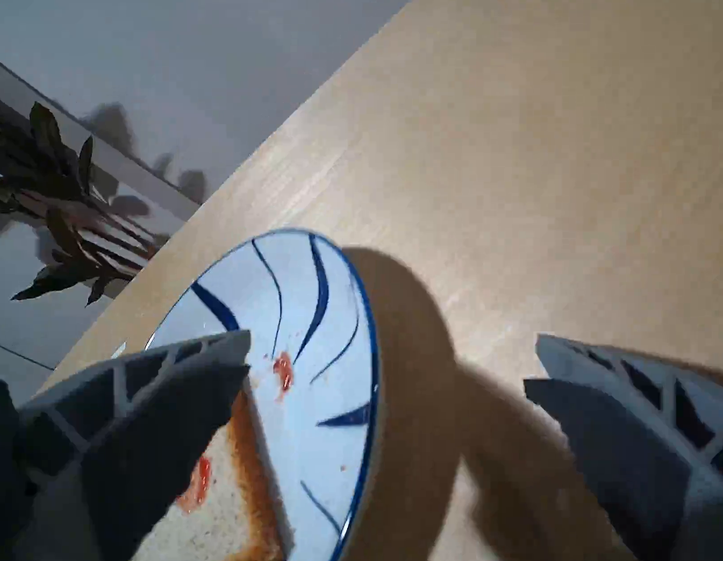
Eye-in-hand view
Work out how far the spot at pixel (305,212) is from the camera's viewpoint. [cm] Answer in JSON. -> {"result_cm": 30.0}
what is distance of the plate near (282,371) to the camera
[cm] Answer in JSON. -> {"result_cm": 22.3}
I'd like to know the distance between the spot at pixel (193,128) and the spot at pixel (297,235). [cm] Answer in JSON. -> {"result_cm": 163.7}
